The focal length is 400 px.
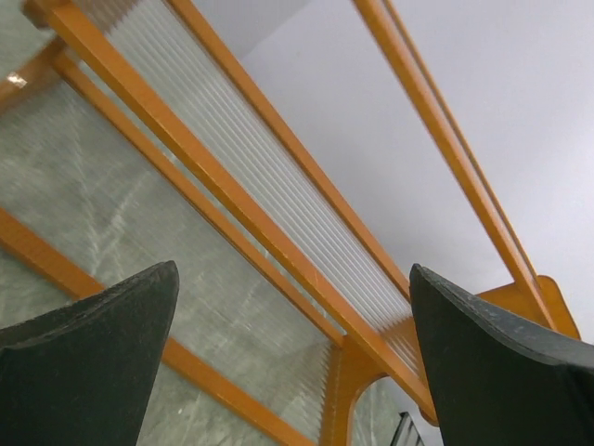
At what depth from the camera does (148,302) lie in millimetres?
122

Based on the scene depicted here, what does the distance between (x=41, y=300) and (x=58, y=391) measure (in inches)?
10.60

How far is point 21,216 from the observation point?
317 mm

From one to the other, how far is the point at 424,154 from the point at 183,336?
439 millimetres

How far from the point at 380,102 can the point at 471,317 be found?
1.936ft

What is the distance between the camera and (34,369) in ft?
0.238

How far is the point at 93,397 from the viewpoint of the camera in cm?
9.2

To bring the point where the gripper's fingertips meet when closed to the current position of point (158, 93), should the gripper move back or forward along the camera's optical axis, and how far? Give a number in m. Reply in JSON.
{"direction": "forward", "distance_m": 0.118}

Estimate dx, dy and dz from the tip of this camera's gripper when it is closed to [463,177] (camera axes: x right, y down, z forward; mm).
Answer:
(119, -51, 128)

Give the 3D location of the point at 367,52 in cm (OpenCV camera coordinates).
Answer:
(11.2, -27.2, 63.5)

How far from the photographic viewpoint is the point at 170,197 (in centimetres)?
45.3

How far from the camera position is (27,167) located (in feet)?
1.100

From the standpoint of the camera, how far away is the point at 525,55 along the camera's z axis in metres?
0.535

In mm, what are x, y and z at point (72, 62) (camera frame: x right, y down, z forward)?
(-215, -154, 390)

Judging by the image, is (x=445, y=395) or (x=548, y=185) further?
(x=548, y=185)

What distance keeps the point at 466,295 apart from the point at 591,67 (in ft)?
1.845

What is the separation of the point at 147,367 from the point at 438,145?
0.734ft

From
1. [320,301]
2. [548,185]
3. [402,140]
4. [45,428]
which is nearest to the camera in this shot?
[45,428]

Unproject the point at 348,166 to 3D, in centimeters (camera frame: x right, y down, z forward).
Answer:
(8.8, -9.5, 67.6)

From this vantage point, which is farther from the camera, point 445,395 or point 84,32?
point 84,32

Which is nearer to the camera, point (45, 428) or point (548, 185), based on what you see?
point (45, 428)

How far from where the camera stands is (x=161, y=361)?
0.351m

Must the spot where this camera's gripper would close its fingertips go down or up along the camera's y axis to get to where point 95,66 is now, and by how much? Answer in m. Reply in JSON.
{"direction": "up", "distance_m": 0.107}

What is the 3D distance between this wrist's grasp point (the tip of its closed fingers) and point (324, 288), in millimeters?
183

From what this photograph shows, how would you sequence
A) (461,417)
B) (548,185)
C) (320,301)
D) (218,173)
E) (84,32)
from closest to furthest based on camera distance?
(461,417) → (84,32) → (218,173) → (320,301) → (548,185)

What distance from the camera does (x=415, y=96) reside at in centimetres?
24.9

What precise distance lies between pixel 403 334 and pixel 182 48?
0.342 metres
